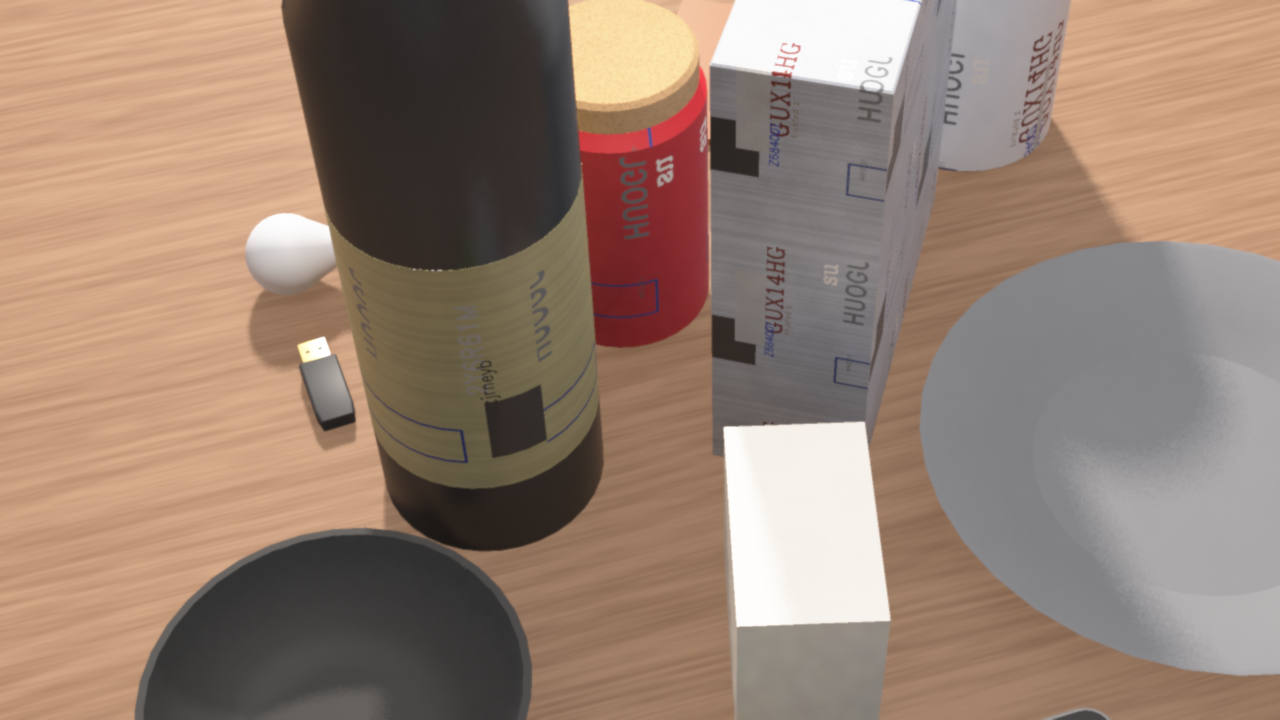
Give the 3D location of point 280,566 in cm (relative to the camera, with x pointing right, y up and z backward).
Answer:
(-13.1, -7.5, -68.3)

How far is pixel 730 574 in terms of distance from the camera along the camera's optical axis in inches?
25.59

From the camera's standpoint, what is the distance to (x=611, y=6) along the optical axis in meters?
0.724

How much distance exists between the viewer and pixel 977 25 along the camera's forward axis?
2.565 ft

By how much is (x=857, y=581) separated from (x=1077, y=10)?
0.423m

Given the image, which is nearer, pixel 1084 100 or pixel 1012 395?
pixel 1012 395

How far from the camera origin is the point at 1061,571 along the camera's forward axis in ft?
2.267

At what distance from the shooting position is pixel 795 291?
2.177 ft

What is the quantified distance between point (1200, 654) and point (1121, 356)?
6.09 inches

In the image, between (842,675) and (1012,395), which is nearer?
(842,675)

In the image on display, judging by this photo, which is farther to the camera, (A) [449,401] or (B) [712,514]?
(B) [712,514]

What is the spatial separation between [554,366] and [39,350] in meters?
0.266

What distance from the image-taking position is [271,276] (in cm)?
79.3

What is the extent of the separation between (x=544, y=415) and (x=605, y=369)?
0.363ft

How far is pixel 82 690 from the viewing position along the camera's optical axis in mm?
685

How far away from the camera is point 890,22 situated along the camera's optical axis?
607 millimetres

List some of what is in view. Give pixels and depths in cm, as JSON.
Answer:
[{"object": "jar", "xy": [642, 168], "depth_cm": 70.6}, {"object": "block", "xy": [803, 573], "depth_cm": 61.6}]

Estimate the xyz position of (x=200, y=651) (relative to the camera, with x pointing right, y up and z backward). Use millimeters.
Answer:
(-157, -104, -668)
